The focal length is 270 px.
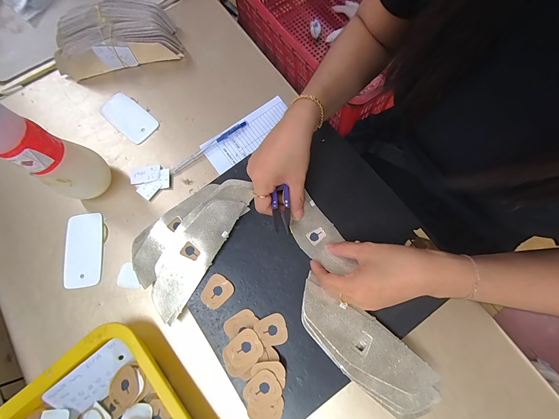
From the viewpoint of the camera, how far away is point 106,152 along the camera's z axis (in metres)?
0.424

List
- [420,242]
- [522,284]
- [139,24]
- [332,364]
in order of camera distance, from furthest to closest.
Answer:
[139,24] → [420,242] → [332,364] → [522,284]

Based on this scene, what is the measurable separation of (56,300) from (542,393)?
2.017 ft

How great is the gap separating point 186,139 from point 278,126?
0.596 feet

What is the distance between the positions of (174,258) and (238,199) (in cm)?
10.9

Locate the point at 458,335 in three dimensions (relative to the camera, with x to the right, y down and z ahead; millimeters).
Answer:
(222, 156, 331)

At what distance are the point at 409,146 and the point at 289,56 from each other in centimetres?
53.1

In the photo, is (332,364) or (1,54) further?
(1,54)

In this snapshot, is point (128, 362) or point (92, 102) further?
point (92, 102)

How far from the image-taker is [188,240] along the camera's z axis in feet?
1.119

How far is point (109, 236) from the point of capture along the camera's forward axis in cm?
39.1

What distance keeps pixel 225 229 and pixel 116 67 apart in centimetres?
35.6

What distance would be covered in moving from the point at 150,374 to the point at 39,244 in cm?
25.9

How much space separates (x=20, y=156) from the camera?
28.9 cm

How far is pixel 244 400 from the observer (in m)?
0.299

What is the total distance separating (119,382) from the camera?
12.66 inches

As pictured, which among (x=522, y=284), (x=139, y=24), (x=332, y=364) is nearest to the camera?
(x=522, y=284)

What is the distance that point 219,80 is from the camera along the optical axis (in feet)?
1.494

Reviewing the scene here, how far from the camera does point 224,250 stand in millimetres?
353

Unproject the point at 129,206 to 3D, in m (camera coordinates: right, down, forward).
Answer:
(-0.222, -0.004, 0.400)

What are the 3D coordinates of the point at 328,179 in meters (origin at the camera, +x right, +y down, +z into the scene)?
(0.068, -0.042, 0.374)

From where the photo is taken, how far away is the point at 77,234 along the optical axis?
0.390 meters

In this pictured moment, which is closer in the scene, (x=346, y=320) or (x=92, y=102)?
(x=346, y=320)
